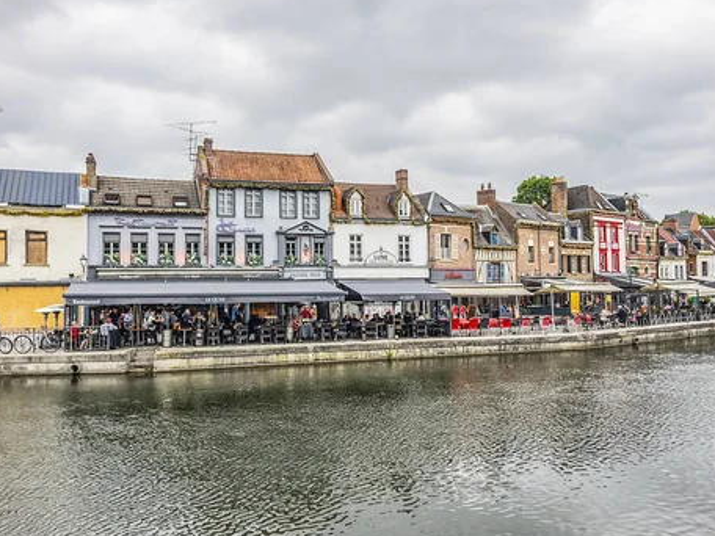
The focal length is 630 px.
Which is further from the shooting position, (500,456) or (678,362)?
(678,362)

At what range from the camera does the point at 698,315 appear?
43.2m

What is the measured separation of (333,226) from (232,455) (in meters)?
23.0

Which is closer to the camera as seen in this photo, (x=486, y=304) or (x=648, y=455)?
(x=648, y=455)

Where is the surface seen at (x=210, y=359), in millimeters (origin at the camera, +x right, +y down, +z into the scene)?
(-6089, 3807, 26223)

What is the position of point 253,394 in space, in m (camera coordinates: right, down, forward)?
(-3.53, 4.27, 21.36)

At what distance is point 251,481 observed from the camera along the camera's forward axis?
1291cm

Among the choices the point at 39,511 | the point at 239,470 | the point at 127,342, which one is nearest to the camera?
the point at 39,511

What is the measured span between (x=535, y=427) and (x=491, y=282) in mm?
25286

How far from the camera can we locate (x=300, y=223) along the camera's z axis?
35.6 meters

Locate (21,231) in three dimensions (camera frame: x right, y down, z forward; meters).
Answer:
(-16.95, -1.86, 31.77)

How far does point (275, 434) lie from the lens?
16.3 metres

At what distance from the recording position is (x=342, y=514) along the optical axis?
37.1 ft

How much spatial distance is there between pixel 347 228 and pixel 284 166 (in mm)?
5157

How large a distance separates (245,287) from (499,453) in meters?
18.5

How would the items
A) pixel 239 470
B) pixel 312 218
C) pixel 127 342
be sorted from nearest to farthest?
pixel 239 470, pixel 127 342, pixel 312 218

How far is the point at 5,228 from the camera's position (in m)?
31.6

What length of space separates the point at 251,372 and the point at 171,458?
11.5 m

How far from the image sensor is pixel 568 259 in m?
48.1

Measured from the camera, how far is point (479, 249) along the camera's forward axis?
41.5m

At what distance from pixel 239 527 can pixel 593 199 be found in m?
47.2

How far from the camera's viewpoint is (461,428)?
1691 centimetres

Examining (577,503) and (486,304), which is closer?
(577,503)
